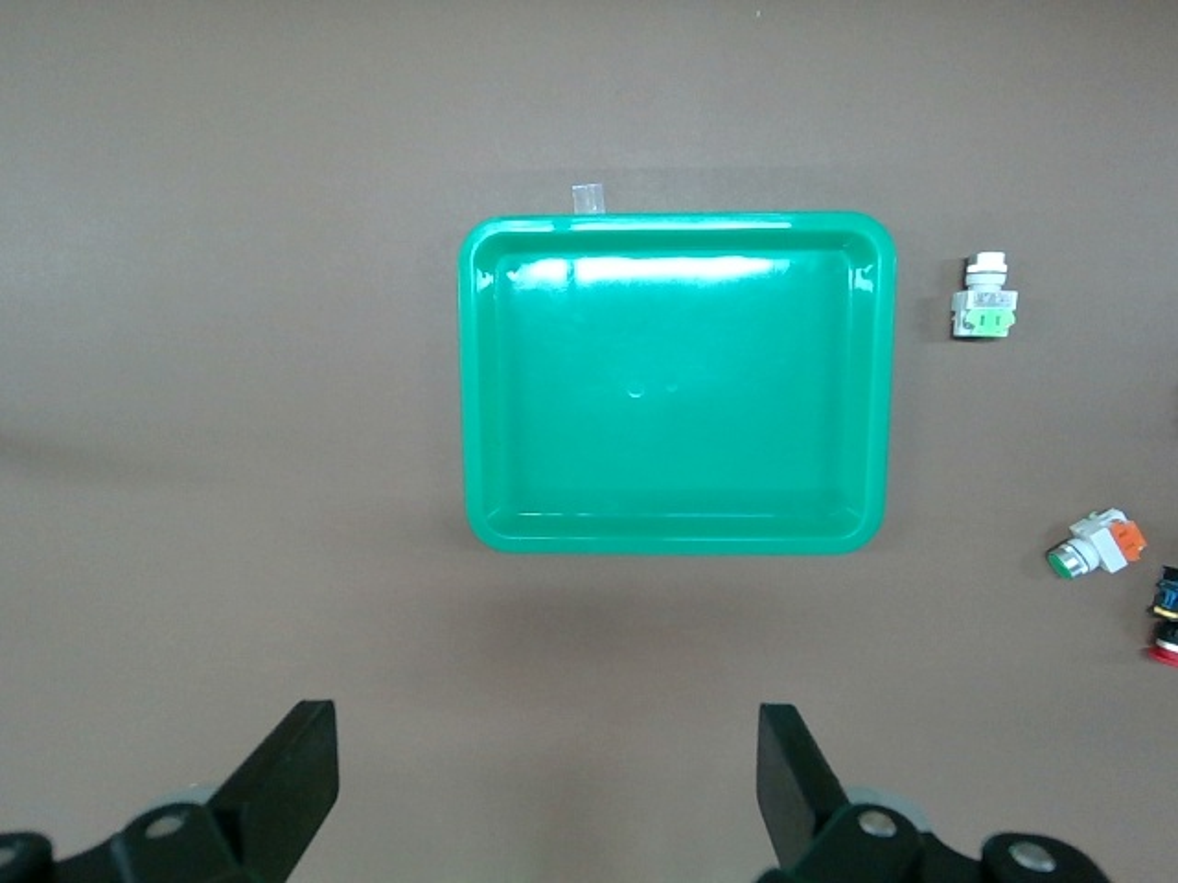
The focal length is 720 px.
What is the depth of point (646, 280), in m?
0.57
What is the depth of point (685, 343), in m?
0.57
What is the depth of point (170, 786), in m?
0.66
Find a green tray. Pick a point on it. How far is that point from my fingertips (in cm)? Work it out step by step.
Where the fingertips would meet: at (549, 719), depth ≈ 16.4 cm
Green tray: at (676, 376), depth ≈ 57.6 cm
Forward = object depth − fingertip depth = 57.6 − 16.4 = 41.2 cm
Right of the fingertips ≈ 7.6 cm
Down from the fingertips ≈ -12.1 cm
Total distance = √(forward² + right² + down²) = √(41.2² + 7.6² + (-12.1)²) = 43.6 cm
